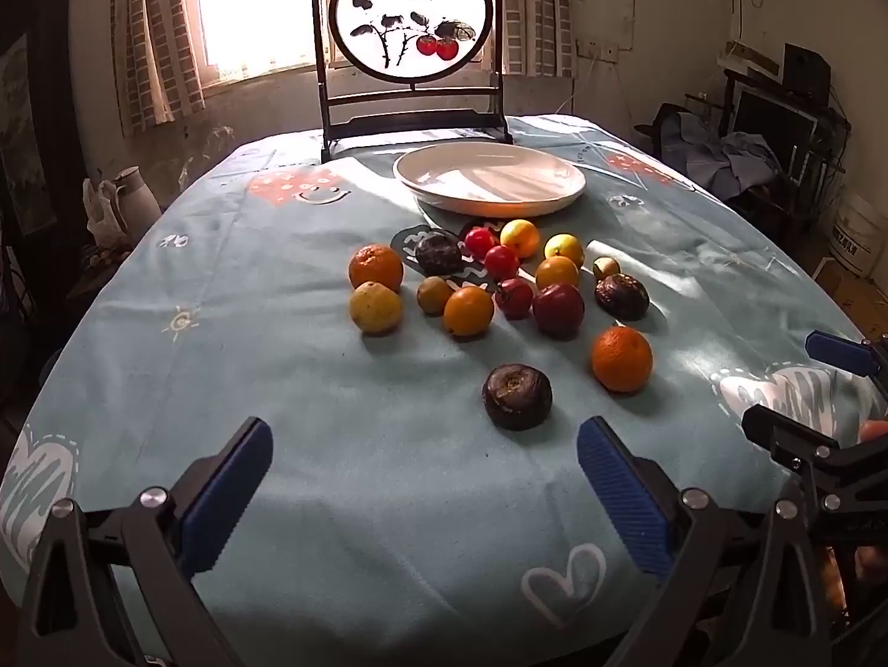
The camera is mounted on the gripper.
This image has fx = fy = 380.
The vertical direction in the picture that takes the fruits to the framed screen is up.
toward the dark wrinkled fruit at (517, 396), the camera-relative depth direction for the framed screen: closer
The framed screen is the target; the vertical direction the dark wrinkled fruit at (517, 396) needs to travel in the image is up.
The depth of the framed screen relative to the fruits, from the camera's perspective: farther.
